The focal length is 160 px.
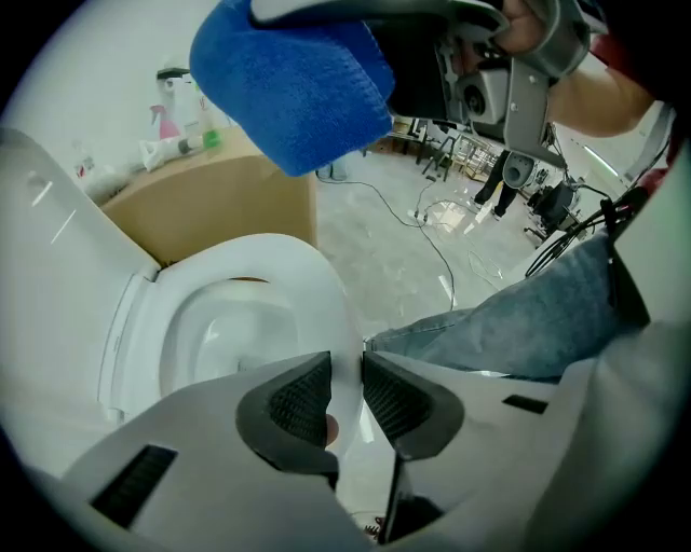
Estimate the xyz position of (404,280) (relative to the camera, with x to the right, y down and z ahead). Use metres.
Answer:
(0.346, 0.051, 0.904)

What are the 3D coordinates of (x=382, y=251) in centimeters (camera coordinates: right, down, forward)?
(24.1, -12.6, 99.7)

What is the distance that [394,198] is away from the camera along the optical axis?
1346 mm

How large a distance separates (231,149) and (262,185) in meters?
0.12

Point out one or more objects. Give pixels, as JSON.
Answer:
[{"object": "seat", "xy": [323, 280]}, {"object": "cloth", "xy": [293, 92]}]

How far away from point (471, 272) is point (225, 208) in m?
1.39

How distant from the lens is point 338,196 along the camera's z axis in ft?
4.11

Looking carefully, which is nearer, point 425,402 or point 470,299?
point 425,402

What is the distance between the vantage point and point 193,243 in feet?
0.98

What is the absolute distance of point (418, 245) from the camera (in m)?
1.07

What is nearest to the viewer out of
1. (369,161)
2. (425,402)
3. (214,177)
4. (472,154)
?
(425,402)

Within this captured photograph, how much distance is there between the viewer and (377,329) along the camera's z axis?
0.74 metres

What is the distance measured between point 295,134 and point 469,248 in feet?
4.98

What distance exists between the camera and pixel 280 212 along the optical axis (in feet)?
1.03

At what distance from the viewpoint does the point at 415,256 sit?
1.02 meters

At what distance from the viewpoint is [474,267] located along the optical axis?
104.1 centimetres

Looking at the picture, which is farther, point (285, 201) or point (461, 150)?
point (461, 150)

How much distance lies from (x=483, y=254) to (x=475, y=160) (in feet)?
8.19
